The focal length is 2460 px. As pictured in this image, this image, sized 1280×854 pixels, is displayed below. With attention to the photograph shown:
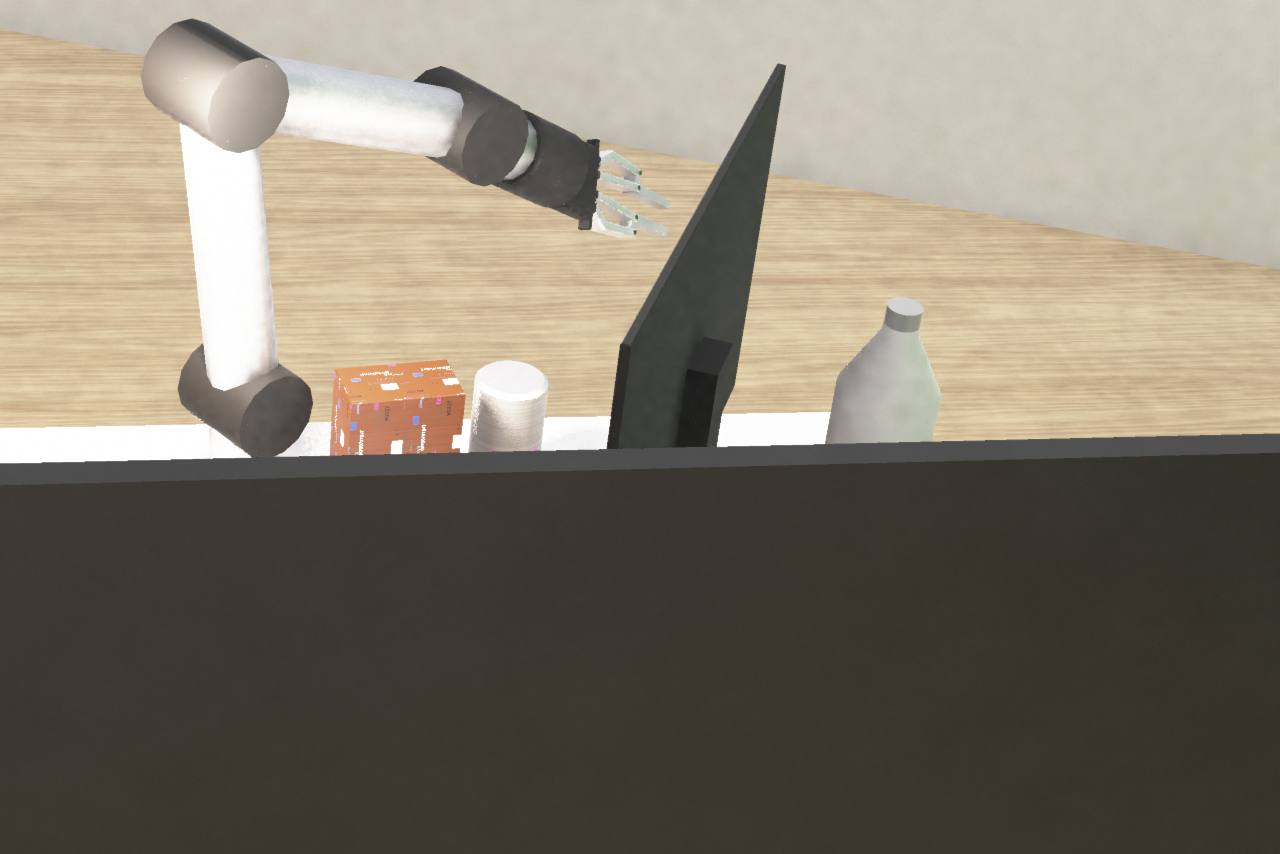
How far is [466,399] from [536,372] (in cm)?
171.1

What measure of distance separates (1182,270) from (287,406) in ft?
9.340

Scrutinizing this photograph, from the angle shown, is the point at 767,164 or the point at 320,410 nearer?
the point at 767,164

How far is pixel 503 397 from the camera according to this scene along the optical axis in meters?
2.174

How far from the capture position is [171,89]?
1894 millimetres

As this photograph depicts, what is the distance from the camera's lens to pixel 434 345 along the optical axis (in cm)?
404.4

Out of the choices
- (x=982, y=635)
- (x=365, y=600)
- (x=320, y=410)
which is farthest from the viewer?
(x=320, y=410)

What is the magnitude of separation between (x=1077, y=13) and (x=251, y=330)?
9.063ft

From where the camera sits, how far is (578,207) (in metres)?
2.280

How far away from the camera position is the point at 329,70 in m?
1.994

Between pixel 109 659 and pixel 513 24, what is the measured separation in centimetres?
349.2

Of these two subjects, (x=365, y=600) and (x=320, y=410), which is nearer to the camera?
(x=365, y=600)

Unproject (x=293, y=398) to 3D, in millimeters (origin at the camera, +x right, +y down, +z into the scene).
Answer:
(-293, -24, 2084)

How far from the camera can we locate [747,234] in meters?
2.109

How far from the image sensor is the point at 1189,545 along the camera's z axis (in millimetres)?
1427

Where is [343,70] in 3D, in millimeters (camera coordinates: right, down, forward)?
(-243, -292, 2018)

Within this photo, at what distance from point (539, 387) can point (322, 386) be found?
175.5 cm

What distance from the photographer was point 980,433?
4011mm

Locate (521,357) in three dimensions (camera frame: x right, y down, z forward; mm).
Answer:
(-195, -114, 4044)

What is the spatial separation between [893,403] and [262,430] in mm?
530

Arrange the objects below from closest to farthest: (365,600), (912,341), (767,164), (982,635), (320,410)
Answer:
(365,600) < (982,635) < (912,341) < (767,164) < (320,410)

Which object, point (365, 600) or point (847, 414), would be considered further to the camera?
point (847, 414)

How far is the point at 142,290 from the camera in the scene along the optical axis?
408.3cm
